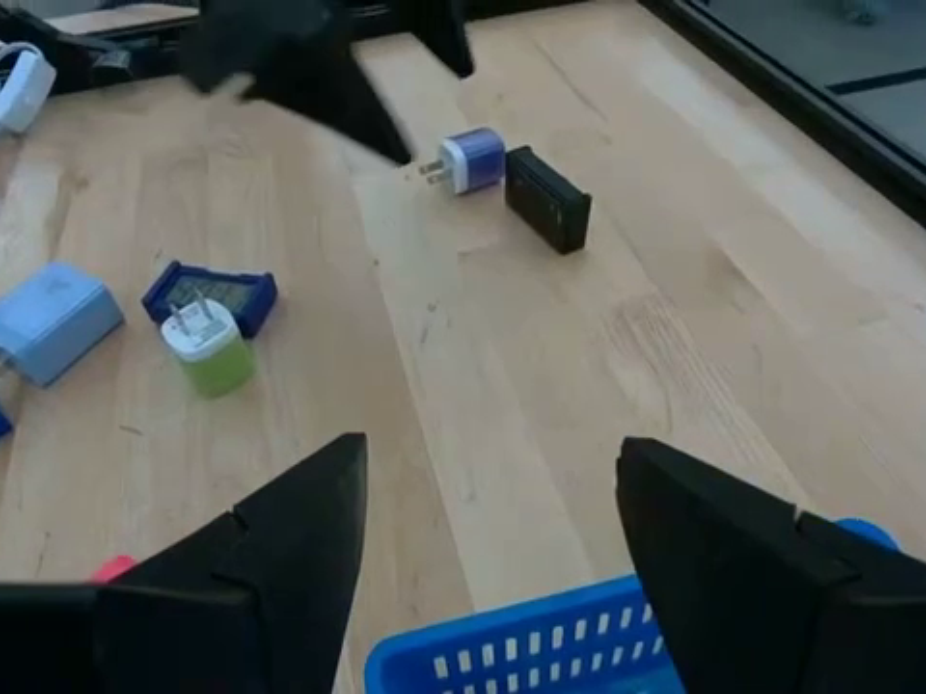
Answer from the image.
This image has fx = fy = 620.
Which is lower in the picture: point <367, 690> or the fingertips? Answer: Point <367, 690>.
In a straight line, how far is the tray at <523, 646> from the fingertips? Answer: Around 0.097 m.
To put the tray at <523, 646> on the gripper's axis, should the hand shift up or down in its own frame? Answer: Down.
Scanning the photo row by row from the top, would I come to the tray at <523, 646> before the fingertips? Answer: No.
